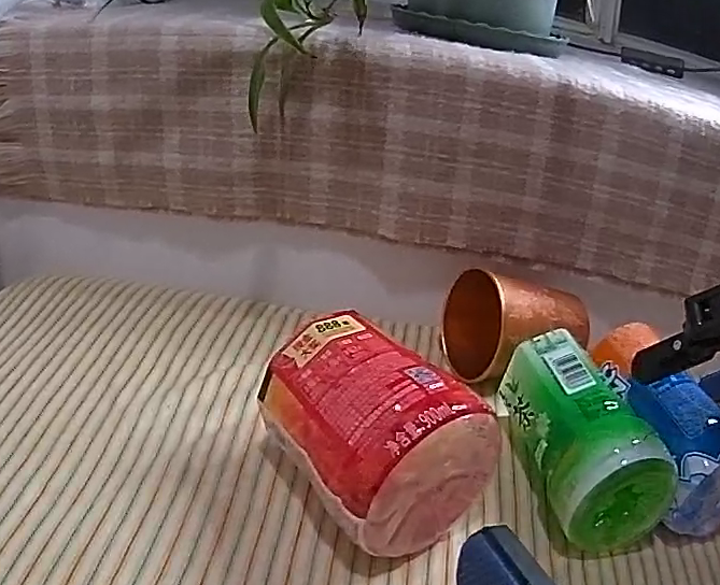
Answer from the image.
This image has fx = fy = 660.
[request] Pixel x=505, y=27 or the point near x=583, y=442: which one is farther away from the camera? Answer in a sentence.
[reply] From the camera's viewpoint, the farther of pixel x=505, y=27 and the point near x=583, y=442 is pixel x=505, y=27.
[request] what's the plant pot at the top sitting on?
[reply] a saucer on the cloth-covered ledge
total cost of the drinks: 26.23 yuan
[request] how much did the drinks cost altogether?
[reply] the drinks cost 26.23 yuan in total.
[request] Is the point near x=701, y=452 more remote from the camera than the copper cup near x=498, y=316?
[reply] No
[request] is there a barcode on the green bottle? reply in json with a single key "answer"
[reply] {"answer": "yes"}
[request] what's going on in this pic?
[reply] a few bottles and a copper-colored cup are lying on a striped cloth, with a plaid-covered ledge and a potted plant behind them.
